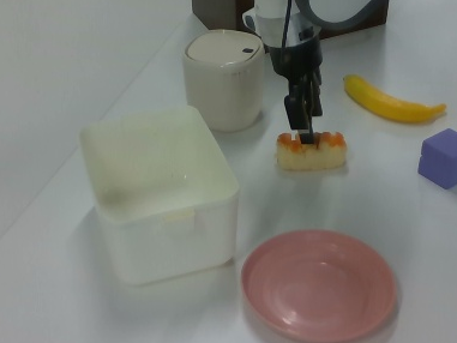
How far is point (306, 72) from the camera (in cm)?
106.5
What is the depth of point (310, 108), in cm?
109.8
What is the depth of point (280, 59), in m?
1.06
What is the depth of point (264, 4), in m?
1.01
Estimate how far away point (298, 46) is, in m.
1.05
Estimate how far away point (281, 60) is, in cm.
106.2
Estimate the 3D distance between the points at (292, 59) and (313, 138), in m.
0.14
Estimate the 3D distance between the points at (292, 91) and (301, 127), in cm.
5.7
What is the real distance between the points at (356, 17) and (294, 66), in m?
0.17
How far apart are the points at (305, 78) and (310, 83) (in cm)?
1.1
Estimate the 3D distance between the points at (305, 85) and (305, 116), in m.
0.05
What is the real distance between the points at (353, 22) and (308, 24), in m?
0.12
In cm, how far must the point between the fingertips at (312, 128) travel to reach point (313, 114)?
3.5
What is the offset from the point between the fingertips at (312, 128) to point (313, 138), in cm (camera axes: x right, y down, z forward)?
-0.5, 1.6, -3.9
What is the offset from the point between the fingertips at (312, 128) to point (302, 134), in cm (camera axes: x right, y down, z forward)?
-2.3, 1.1, -4.6
